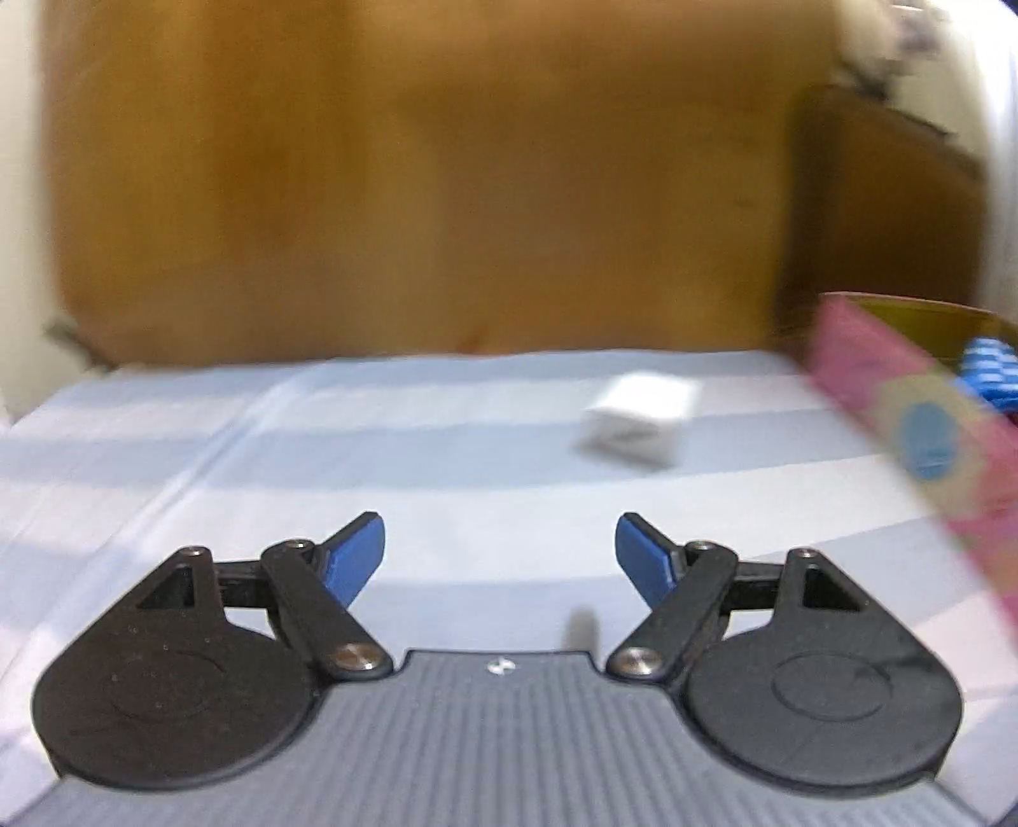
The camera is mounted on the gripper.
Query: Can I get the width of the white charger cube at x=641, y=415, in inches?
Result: 1.9 inches.
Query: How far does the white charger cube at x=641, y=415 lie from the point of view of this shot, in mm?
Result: 232 millimetres.
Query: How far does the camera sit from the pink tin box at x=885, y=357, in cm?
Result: 21.5 centimetres.
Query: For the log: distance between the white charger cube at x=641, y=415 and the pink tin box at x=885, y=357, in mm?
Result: 168 millimetres.
